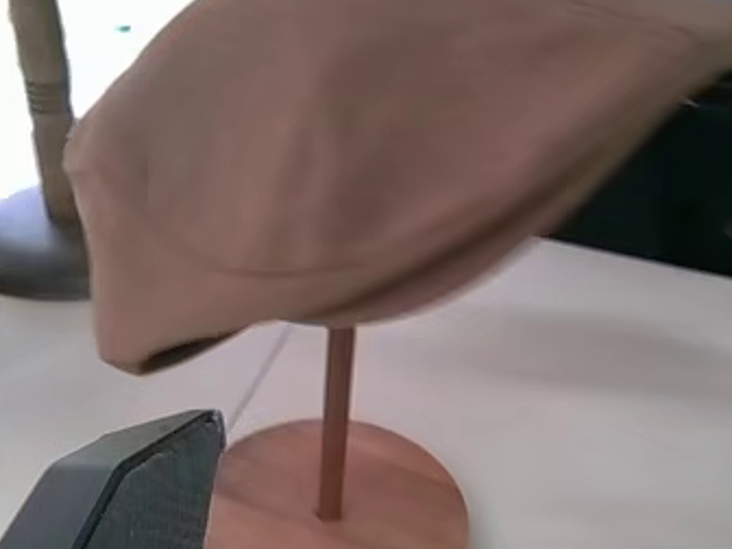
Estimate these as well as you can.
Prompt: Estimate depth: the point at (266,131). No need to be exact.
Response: 10 in from the camera.

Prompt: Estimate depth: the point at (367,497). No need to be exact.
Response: 16 in from the camera.

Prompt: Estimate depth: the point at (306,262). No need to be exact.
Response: 9 in from the camera.

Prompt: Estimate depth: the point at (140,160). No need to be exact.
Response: 10 in from the camera.

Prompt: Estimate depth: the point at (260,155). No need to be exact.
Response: 10 in from the camera.

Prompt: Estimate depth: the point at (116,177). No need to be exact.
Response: 10 in from the camera.

